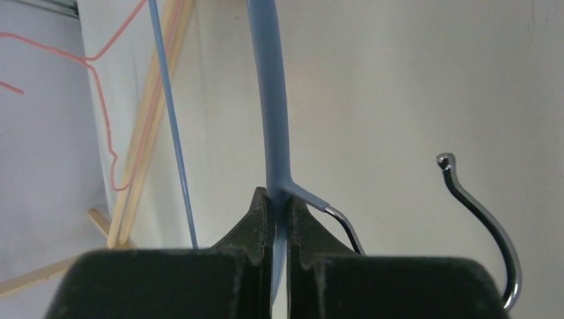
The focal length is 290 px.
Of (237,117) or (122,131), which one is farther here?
(122,131)

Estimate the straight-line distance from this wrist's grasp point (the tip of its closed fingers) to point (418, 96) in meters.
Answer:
0.253

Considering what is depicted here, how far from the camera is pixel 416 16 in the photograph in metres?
0.318

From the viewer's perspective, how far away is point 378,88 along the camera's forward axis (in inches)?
13.72

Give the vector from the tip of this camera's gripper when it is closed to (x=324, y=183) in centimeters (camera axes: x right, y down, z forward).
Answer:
(5.7, 1.6, 25.1)

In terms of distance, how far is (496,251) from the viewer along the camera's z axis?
0.308m

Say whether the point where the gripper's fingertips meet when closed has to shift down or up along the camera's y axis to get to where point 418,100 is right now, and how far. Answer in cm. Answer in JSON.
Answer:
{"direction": "up", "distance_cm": 8.5}

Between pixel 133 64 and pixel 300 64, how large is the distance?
1.251 feet

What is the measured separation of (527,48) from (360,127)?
179 millimetres

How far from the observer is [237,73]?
0.451 meters

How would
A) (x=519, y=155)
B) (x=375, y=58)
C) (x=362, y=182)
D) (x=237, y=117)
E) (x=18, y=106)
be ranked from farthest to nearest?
1. (x=18, y=106)
2. (x=237, y=117)
3. (x=362, y=182)
4. (x=375, y=58)
5. (x=519, y=155)

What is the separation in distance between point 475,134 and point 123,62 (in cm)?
63.8

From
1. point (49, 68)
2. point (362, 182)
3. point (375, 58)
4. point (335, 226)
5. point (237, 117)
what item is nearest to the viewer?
point (375, 58)

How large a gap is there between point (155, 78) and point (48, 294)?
0.576 meters

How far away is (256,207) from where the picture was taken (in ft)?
0.368

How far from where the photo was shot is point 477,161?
307mm

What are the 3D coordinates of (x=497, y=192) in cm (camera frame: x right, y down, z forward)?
(22.6, 3.5, 30.1)

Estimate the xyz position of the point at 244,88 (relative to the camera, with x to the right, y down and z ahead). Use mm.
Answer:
(-63, -111, 449)

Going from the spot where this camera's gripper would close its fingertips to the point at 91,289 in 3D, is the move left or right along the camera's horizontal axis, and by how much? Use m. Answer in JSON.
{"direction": "left", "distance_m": 0.019}

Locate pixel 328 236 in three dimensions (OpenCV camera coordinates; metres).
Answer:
(0.013, 0.022, 0.083)

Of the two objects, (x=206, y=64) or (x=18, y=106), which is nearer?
(x=206, y=64)

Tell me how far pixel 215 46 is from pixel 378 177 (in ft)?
1.075

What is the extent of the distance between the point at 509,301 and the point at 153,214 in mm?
602

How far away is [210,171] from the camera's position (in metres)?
0.507

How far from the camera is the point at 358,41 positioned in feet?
1.159

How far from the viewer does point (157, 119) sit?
552 mm
